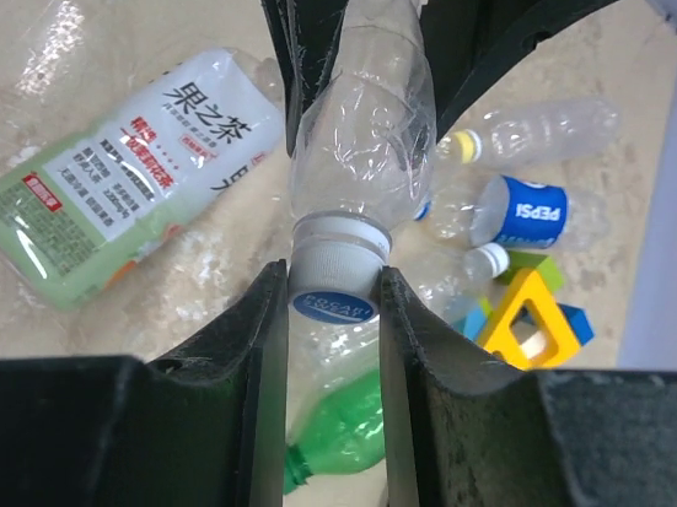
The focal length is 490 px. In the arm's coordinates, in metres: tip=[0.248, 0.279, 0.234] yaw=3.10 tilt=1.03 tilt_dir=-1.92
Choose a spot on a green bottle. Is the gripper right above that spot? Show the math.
Green bottle: pixel (339, 440)
Spot straight below the gripper: (335, 277)
Gap right in the image ~ 0.094 m
Gap up in the image ~ -0.124 m
Image right, in the arm's axes = (cos(yaw), sin(yaw)) = (cos(3.10), sin(3.10)) = (-0.999, 0.042)
Image up, in the arm's axes = (-sin(yaw), cos(yaw)) = (-0.042, -0.999)
Move = gap right * image right + gap up * image up = 0.094 * (-0.999, 0.042) + (-0.124) * (-0.042, -0.999) = (-0.089, 0.128) m
New position = tip + move = (0.248, 0.279) + (-0.089, 0.128) = (0.159, 0.407) m
Length of the move = sqrt((-0.089)**2 + 0.128**2) = 0.156 m
Lined up (within 0.02 m)? 0.156 >= 0.02, so no
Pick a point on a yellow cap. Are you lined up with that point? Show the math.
Yellow cap: pixel (468, 139)
Spot straight below the gripper: (335, 277)
Gap right in the image ~ 0.222 m
Gap up in the image ~ 0.111 m
Image right, in the arm's axes = (cos(yaw), sin(yaw)) = (cos(3.10), sin(3.10)) = (-0.999, 0.042)
Image up, in the arm's axes = (-sin(yaw), cos(yaw)) = (-0.042, -0.999)
Move = gap right * image right + gap up * image up = 0.222 * (-0.999, 0.042) + 0.111 * (-0.042, -0.999) = (-0.226, -0.102) m
New position = tip + move = (0.248, 0.279) + (-0.226, -0.102) = (0.022, 0.177) m
Length of the move = sqrt((-0.226)**2 + (-0.102)**2) = 0.248 m
Lined up (within 0.02 m)? 0.248 >= 0.02, so no
